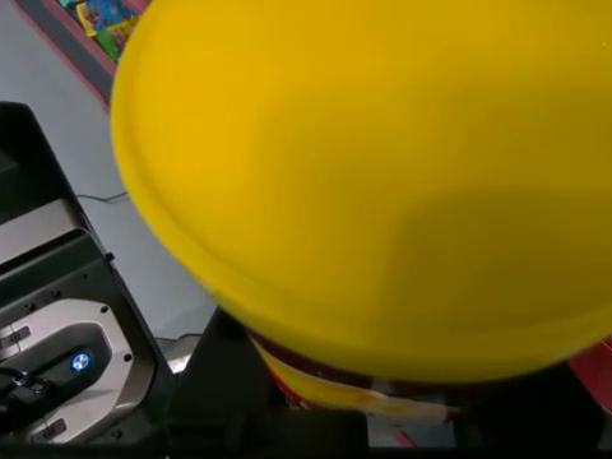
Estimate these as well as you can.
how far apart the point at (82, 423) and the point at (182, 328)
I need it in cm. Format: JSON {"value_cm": 85.2}
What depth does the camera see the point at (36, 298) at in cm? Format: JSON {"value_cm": 44.0}
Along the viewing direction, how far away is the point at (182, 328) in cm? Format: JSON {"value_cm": 120.2}
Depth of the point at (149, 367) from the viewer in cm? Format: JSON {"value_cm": 40.1}
